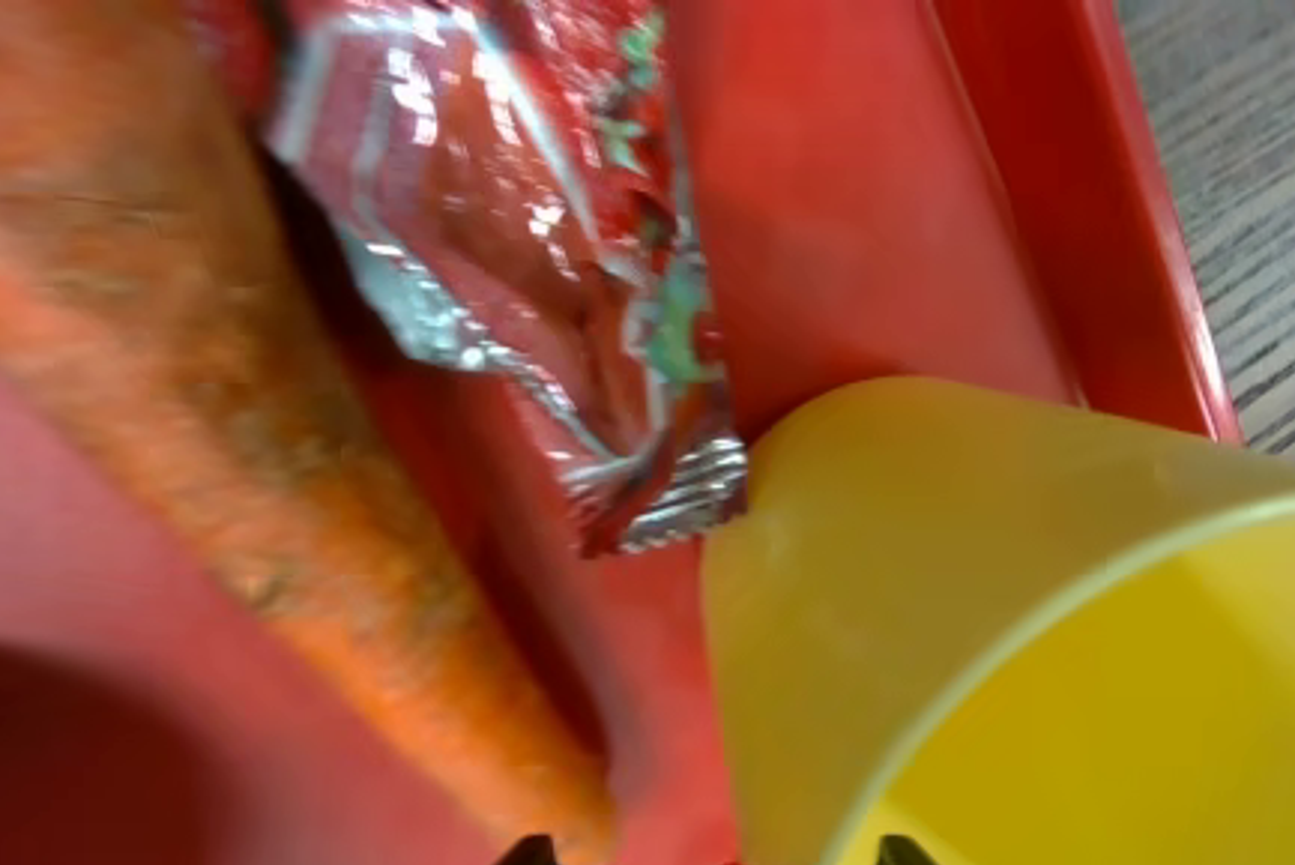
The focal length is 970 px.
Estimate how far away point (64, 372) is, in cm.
9.4
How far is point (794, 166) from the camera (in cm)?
13.2
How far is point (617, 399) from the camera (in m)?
0.120
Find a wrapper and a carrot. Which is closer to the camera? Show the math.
Wrapper: pixel (474, 124), depth ≈ 11.0 cm
Carrot: pixel (16, 136), depth ≈ 8.2 cm
Comparison: 8.2 < 11.0
Closer to the camera: carrot
